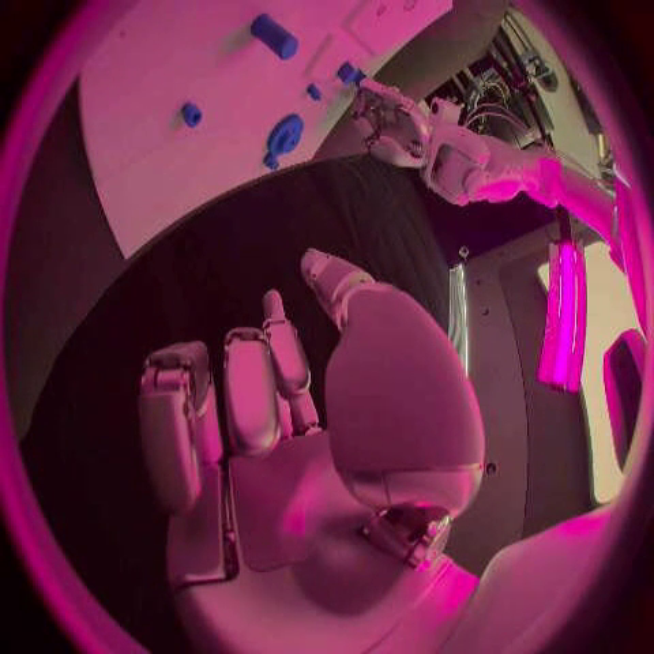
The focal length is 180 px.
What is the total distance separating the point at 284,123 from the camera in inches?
7.37

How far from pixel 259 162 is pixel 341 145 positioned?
0.29 metres

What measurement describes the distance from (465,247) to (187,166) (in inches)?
114.08

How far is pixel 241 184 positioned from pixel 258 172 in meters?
0.03

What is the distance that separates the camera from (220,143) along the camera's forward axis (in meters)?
0.14

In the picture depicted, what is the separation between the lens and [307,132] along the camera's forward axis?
25.6 cm

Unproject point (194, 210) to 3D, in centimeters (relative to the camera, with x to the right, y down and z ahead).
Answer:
(-18.0, -13.1, 20.1)

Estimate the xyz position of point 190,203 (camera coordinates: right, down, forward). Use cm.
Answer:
(-17.3, -12.9, 18.3)

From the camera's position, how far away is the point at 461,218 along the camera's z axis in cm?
190.5

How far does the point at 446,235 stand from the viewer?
2.05 metres

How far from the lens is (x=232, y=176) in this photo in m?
0.21

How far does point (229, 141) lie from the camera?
0.500ft

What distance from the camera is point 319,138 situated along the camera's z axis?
0.987 feet

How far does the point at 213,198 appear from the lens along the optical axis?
8.56 inches

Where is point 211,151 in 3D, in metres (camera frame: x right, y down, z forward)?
(-0.121, -0.154, 0.145)
